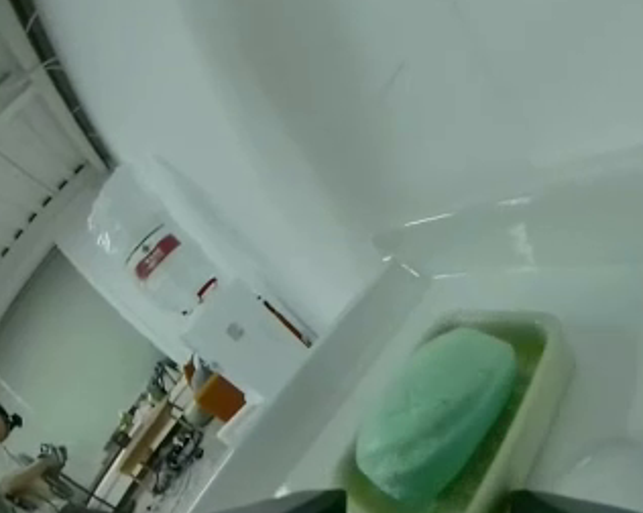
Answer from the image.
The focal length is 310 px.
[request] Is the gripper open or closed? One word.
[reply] Open
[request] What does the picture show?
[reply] A tilted view of a white surface with a green bar in a pale green dish, and a water dispenser and cluttered tables in the background.
[request] What's the camera depth reading for the pale green soap dish located at (523,432) in meters? Roughly is fine.
[reply] Approximately 0.08 m.
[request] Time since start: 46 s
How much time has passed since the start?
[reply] 46 seconds have passed since the start.
